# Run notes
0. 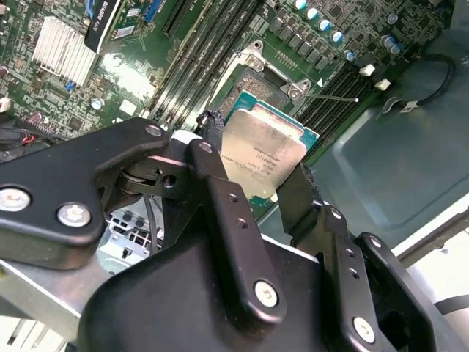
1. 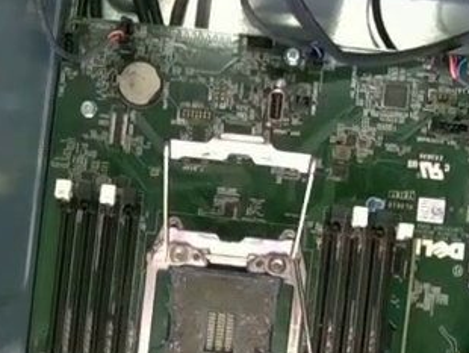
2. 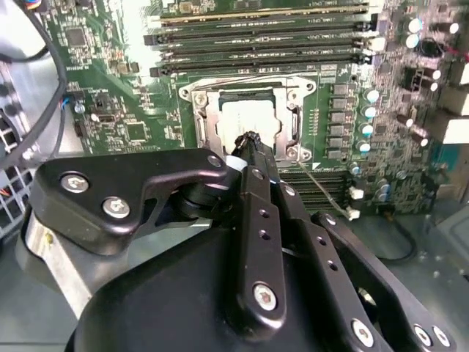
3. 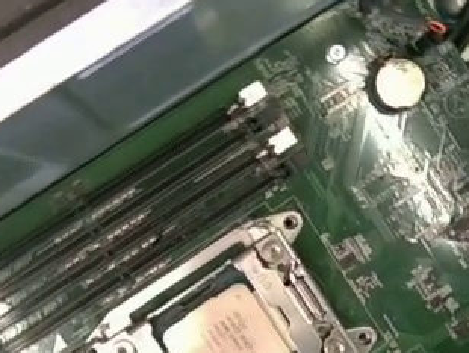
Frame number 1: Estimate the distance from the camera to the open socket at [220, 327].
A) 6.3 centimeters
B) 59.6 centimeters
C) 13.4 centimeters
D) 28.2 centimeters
D
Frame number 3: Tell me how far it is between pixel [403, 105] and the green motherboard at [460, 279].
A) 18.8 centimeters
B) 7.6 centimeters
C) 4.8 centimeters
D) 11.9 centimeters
B
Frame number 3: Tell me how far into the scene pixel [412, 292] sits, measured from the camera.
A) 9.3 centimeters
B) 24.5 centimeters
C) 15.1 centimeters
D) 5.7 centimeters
B
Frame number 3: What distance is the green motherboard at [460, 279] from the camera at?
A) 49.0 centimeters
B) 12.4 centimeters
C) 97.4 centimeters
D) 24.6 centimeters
D
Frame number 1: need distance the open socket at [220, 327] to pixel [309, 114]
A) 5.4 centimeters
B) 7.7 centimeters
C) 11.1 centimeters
C
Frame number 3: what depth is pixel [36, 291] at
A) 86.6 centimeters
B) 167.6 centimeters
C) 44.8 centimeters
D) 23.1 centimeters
D
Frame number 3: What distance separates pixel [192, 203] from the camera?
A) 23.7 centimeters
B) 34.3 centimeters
A
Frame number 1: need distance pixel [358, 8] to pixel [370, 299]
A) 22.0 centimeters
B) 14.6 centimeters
B
